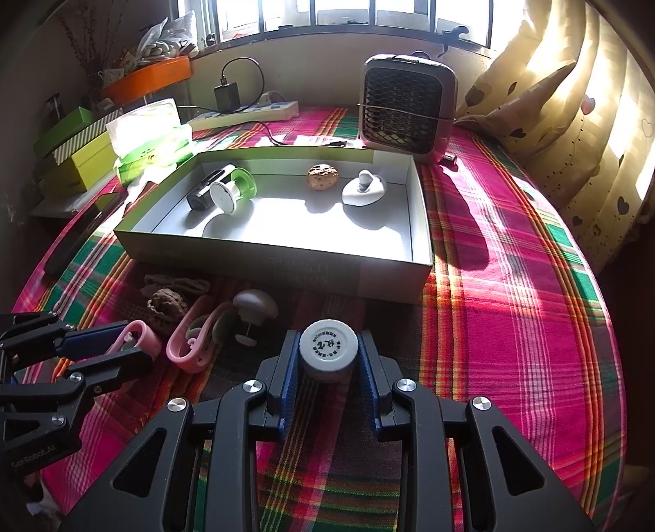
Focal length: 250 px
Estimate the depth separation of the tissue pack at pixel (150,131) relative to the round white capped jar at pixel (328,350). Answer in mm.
Around 174 mm.
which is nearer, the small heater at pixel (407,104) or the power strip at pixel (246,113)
The small heater.
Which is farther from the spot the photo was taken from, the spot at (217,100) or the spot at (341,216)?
The spot at (217,100).
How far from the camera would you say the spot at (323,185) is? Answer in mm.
Around 215 mm.
